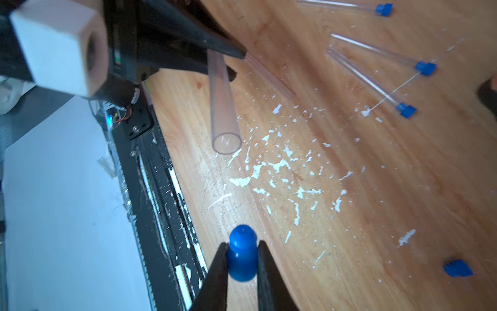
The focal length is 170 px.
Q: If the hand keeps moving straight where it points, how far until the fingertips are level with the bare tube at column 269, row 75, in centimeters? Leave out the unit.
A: 29.6
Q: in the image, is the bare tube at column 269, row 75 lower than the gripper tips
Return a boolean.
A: false
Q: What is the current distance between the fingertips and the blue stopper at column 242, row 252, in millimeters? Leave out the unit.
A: 14
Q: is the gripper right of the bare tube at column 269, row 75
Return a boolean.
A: false
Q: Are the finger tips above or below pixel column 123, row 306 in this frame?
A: above
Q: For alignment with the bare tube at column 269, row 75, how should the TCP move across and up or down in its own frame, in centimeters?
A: right 4.6, then up 6.0
